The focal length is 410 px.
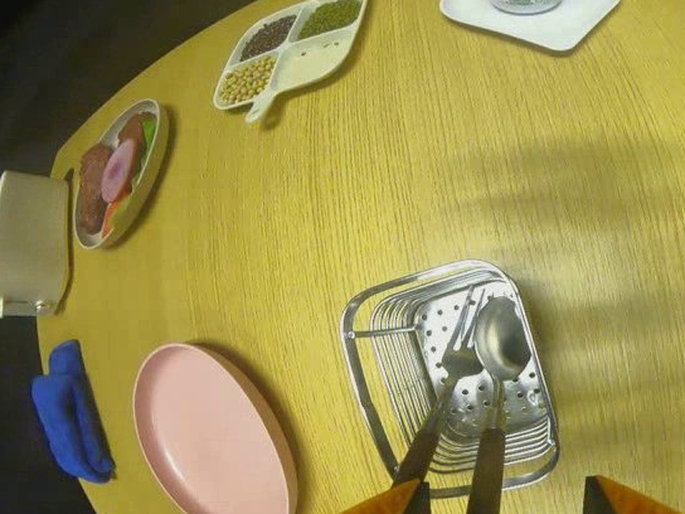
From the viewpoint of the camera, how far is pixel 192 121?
1.525ft

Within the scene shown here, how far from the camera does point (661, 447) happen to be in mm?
164

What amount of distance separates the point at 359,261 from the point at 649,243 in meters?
0.194

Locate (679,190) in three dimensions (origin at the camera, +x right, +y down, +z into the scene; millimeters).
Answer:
(197, -58, 190)

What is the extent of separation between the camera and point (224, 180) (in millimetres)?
396

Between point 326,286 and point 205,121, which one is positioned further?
point 205,121

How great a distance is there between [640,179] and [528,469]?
0.229 metres

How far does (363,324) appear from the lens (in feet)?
0.932

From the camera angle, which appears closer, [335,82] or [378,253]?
[378,253]

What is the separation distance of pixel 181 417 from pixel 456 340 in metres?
0.293

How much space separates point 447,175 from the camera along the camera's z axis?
27.3cm

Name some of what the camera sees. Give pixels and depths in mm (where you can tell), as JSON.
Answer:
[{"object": "round table", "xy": [652, 234], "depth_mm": 195}, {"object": "wire holder", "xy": [524, 401]}]

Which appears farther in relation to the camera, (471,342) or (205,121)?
(205,121)

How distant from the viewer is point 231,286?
36.2 cm

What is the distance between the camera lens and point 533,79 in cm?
25.6

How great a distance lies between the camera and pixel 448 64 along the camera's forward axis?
0.296m

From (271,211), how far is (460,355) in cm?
21.0

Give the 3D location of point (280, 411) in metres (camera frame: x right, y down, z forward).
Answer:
(-0.059, 0.137, 0.315)
